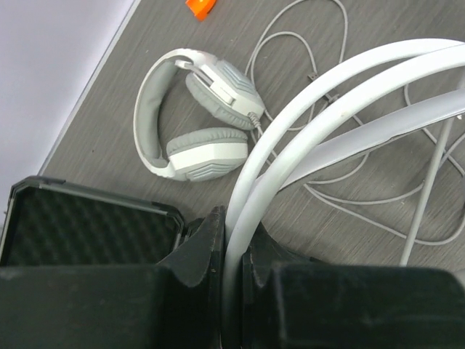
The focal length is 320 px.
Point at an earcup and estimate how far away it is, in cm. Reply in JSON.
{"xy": [204, 96], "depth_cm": 37.6}
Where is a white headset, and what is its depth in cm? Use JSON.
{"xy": [208, 152], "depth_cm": 37.1}
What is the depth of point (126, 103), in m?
0.547
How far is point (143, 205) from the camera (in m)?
0.418
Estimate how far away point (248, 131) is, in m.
0.451
